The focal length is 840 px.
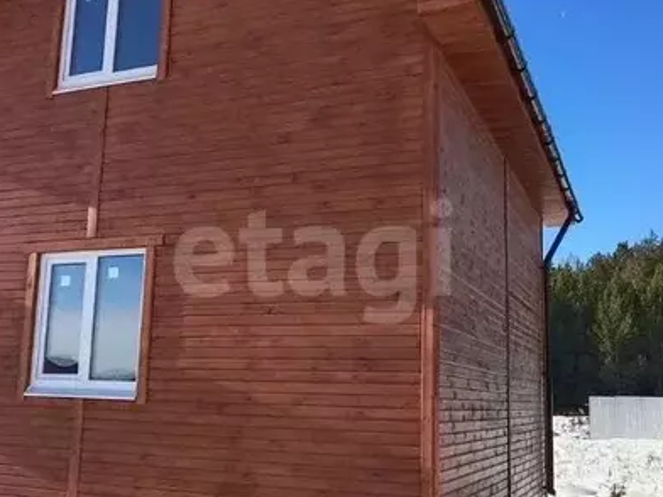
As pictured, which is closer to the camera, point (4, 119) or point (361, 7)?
point (361, 7)

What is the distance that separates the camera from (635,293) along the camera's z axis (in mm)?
44873

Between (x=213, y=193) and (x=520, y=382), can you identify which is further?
(x=520, y=382)

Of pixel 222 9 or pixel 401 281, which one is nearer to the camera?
pixel 401 281

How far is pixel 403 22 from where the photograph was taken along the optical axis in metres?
7.69

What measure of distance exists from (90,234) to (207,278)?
59.2 inches

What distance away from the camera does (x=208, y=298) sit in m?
7.85

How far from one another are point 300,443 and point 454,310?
190cm

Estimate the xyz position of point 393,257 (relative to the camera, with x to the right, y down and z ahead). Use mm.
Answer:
(523, 79, 7246)

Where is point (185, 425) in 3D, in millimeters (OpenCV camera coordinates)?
(-1355, 1630, 7738)

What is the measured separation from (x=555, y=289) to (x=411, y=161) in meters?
42.4

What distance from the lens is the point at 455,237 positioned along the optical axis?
26.5 ft

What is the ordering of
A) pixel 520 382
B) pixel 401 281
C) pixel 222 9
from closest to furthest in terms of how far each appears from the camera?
pixel 401 281, pixel 222 9, pixel 520 382

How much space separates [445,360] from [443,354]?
9 cm

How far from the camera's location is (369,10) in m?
7.84

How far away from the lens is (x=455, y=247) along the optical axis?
8.03 metres

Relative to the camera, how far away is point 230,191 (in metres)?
8.01

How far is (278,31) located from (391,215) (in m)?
2.27

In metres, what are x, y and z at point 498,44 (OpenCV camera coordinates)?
(1.53, -1.88, 7.85)

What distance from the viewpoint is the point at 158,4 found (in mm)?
9014

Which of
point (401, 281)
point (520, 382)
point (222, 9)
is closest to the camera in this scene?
point (401, 281)

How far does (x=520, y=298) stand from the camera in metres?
12.2

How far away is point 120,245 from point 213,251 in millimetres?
1093
